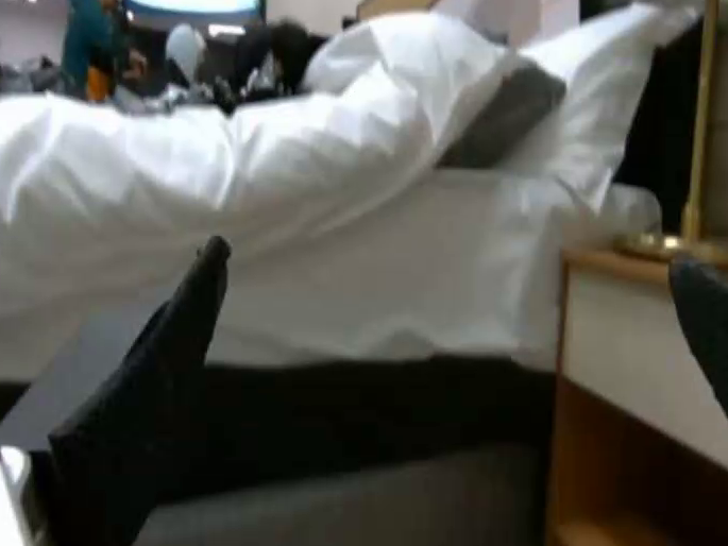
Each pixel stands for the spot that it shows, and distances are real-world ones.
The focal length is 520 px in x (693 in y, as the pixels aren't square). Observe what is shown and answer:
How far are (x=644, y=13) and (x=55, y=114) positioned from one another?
2.998 ft

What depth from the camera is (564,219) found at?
80.5 cm

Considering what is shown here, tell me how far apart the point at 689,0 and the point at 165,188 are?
778mm

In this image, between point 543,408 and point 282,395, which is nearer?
point 282,395

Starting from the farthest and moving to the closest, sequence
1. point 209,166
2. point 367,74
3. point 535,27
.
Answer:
point 535,27 > point 367,74 > point 209,166

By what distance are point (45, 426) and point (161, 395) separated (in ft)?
0.07

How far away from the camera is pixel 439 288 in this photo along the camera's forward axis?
0.74 m

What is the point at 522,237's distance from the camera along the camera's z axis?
0.78 metres

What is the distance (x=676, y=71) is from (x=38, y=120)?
100.3 cm

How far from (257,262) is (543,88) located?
55.2 cm

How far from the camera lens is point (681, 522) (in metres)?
0.88

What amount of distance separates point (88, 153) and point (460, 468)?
622mm

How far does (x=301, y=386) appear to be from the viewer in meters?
0.69

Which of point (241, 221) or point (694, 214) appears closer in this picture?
point (241, 221)

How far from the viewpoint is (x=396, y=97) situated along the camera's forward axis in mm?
686

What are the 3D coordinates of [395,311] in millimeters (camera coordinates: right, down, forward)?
(46, 40, 712)

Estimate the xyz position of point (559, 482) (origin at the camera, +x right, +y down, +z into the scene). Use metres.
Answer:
(0.341, 0.274, 0.861)

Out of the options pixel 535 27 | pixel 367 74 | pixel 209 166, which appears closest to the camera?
pixel 209 166

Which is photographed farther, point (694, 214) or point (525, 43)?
point (525, 43)

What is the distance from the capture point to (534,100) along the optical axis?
873 millimetres

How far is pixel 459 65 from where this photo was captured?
29.51 inches

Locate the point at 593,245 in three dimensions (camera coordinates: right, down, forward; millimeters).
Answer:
(391, -35, 839)

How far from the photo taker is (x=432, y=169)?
28.48 inches
